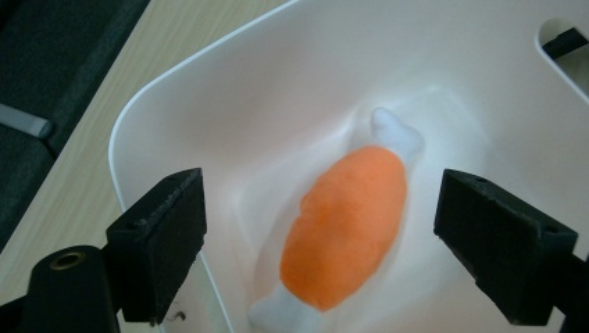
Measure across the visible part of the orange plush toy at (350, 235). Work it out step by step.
Real size ≈ 7.0 cm
Edges: (300, 205), (383, 255)
Size in pixels = √((383 - 300)² + (255 - 205)²) = 97 px
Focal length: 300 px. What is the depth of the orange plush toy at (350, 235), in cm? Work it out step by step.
Depth = focal length × real size / size in pixels = 300 × 7.0 / 97 = 21.6 cm
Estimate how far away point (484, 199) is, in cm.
7.6
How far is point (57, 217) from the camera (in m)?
0.288
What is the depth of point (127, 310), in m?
0.067
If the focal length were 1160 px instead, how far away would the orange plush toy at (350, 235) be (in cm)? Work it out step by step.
Depth = focal length × real size / size in pixels = 1160 × 7.0 / 97 = 83.7 cm
